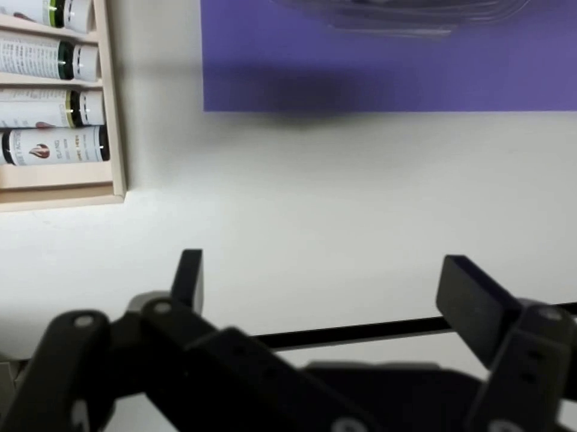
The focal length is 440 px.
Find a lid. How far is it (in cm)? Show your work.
Position in the image: (91, 98)
Opposite edges: (90, 91), (93, 125)
Size in pixels = √((93 - 90)² + (125 - 91)²) = 34 px
Physical size ≈ 2.1 cm
Distance = focal length × physical size / size in pixels = 440 × 2.1 / 34 = 27.2 cm
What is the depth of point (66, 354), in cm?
9.6
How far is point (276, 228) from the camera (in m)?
0.355
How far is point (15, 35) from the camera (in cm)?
26.7
